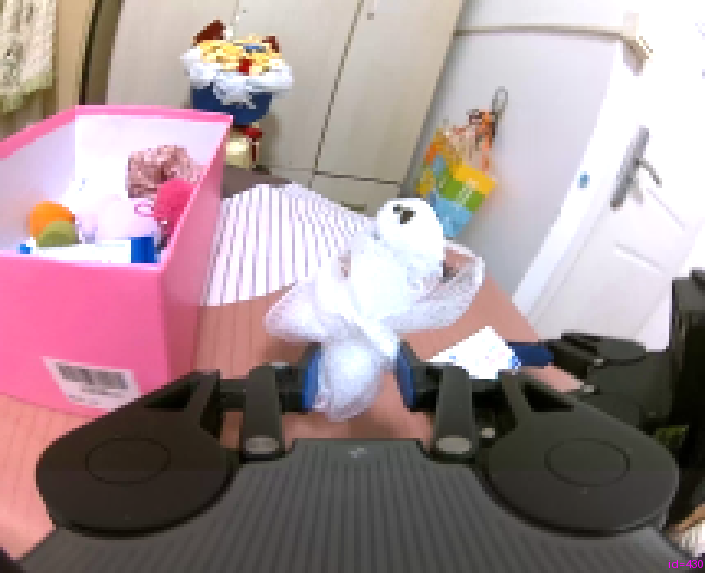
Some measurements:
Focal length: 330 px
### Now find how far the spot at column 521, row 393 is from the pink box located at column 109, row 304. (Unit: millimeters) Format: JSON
{"result_mm": 130}

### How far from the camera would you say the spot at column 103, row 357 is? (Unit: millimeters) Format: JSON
{"result_mm": 100}

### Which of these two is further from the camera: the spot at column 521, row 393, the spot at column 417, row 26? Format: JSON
{"result": "spot at column 417, row 26"}

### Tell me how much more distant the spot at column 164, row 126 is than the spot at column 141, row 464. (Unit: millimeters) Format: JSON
{"result_mm": 238}

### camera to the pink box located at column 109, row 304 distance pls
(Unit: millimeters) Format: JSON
{"result_mm": 88}

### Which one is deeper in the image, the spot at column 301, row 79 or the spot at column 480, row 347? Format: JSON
{"result": "spot at column 301, row 79"}

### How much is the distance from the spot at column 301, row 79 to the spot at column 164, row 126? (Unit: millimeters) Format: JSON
{"result_mm": 680}

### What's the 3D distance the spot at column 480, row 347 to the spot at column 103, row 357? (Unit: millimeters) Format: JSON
{"result_mm": 229}

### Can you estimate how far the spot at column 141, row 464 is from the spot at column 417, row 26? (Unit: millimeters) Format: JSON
{"result_mm": 1144}

